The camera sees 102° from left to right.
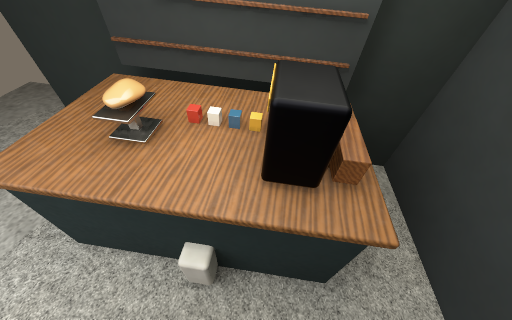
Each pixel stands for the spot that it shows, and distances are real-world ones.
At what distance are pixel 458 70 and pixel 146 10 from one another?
306.0 centimetres

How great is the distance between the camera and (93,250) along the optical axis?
2.076 meters

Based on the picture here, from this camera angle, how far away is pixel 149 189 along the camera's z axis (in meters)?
1.331

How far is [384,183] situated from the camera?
2.924m

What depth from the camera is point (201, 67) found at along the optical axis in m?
2.205

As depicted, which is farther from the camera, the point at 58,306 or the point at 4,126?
the point at 4,126

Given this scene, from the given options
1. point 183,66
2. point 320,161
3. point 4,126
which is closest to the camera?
point 320,161

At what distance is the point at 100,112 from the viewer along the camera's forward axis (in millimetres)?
1429

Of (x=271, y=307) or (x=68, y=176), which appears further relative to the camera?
(x=271, y=307)

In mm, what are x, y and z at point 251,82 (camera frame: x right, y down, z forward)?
(-54, -928, 2491)

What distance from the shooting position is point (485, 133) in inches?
68.27

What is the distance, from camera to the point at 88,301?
1.791 m

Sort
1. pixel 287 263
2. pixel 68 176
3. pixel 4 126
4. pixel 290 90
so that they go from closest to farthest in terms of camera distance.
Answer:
pixel 290 90, pixel 68 176, pixel 287 263, pixel 4 126

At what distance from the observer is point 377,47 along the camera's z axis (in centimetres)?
206.1

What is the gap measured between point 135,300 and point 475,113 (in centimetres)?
341.5

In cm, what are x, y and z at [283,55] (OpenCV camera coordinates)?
(26.6, -101.1, 201.3)

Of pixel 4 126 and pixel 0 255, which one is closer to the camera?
pixel 0 255

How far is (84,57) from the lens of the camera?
2545 mm

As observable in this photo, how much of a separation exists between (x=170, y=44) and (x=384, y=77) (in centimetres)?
225.3

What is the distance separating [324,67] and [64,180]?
1794 mm

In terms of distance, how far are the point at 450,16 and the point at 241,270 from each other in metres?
2.984

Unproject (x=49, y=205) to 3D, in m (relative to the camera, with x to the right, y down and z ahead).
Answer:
(-1.528, 0.337, 1.540)

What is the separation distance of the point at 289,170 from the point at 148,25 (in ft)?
6.396
